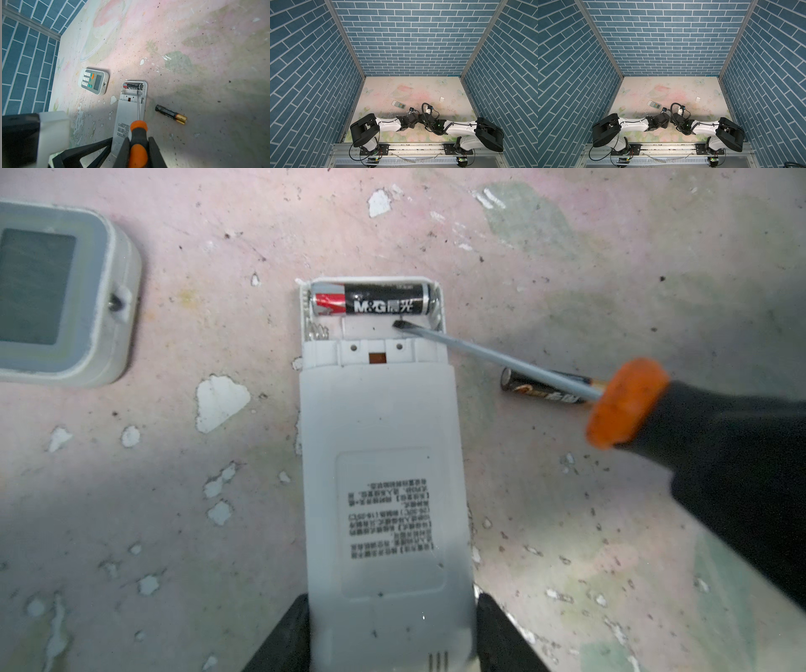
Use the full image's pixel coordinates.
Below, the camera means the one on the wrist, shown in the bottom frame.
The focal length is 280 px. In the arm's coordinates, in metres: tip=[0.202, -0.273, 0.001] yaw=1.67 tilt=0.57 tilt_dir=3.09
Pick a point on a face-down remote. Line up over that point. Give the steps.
Face-down remote: at (383, 473)
Where the gripper would land: (389, 607)
Error right in the image ≈ -0.004 m
Error up in the image ≈ 0.042 m
Image right, in the arm's axes = (cos(yaw), sin(yaw)) = (cos(1.67), sin(1.67)) = (-0.099, 0.995)
Image up, in the arm's axes = (-sin(yaw), cos(yaw)) = (-0.995, -0.099)
Move = error right * image right + error up * image up = -0.004 * (-0.099, 0.995) + 0.042 * (-0.995, -0.099) = (-0.041, -0.008) m
Goal = tip + move = (0.202, -0.273) + (-0.041, -0.008) = (0.161, -0.281) m
Length of the move = sqrt((-0.041)^2 + (-0.008)^2) = 0.042 m
Already lined up (within 0.02 m)? 0.042 >= 0.02, so no
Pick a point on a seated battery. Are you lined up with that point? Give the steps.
Seated battery: at (374, 300)
Where the gripper would land: (389, 607)
Error right in the image ≈ -0.006 m
Error up in the image ≈ 0.101 m
Image right, in the arm's axes = (cos(yaw), sin(yaw)) = (cos(1.67), sin(1.67)) = (-0.099, 0.995)
Image up, in the arm's axes = (-sin(yaw), cos(yaw)) = (-0.995, -0.099)
Move = error right * image right + error up * image up = -0.006 * (-0.099, 0.995) + 0.101 * (-0.995, -0.099) = (-0.100, -0.016) m
Goal = tip + move = (0.202, -0.273) + (-0.100, -0.016) = (0.102, -0.289) m
Length of the move = sqrt((-0.100)^2 + (-0.016)^2) = 0.101 m
Lined up (within 0.02 m)? 0.101 >= 0.02, so no
